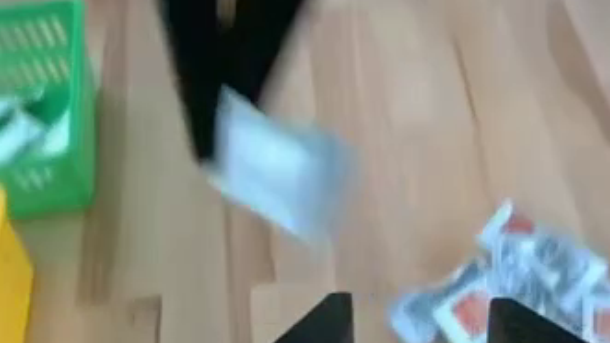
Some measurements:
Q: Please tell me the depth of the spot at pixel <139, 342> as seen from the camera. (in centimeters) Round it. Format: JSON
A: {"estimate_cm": 29}
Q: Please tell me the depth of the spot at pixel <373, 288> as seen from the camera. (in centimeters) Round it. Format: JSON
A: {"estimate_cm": 30}
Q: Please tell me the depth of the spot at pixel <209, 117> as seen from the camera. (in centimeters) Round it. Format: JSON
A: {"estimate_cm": 13}
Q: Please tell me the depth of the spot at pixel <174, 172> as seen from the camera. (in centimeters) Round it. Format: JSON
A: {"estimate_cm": 35}
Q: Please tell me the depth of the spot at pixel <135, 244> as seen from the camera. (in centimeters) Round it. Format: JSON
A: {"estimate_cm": 32}
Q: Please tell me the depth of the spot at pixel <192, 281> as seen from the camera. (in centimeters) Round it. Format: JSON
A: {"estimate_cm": 31}
